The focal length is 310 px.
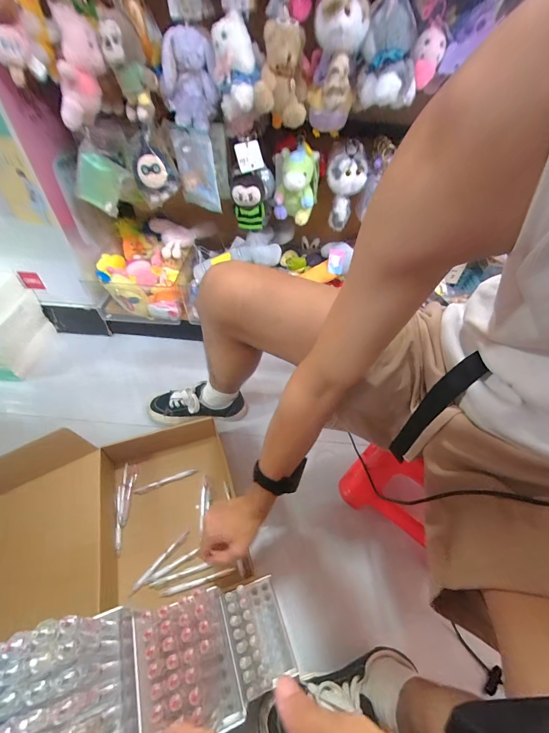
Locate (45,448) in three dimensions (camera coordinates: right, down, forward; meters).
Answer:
(-0.500, 0.182, 0.676)

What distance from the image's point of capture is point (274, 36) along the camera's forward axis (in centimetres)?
57.3

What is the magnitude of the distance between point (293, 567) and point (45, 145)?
1090 mm

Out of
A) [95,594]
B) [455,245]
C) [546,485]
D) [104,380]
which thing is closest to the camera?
[455,245]

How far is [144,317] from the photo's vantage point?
0.902 meters

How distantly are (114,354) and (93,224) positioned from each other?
1.232 ft

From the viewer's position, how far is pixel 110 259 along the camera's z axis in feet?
2.782

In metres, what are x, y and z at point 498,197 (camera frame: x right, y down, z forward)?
(0.133, -0.099, 0.185)

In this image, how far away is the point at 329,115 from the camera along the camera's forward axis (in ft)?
2.024

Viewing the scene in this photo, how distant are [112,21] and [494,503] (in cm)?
88.4

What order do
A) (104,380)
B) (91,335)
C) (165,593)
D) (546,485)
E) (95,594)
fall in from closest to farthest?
(546,485)
(165,593)
(95,594)
(104,380)
(91,335)

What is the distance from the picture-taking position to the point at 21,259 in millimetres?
838

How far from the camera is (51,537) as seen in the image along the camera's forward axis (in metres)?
0.671

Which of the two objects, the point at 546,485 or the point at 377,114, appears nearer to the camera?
the point at 546,485

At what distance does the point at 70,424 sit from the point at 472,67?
96.5cm

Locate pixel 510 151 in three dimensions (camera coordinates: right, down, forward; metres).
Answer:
(0.129, -0.117, 0.172)

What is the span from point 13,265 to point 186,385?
0.548 metres

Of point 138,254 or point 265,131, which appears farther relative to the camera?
point 138,254

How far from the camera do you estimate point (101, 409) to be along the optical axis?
33.11 inches

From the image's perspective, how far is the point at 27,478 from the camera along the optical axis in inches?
26.50

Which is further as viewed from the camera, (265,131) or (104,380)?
(104,380)

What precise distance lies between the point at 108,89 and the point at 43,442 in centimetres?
72.4

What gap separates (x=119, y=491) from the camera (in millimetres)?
682
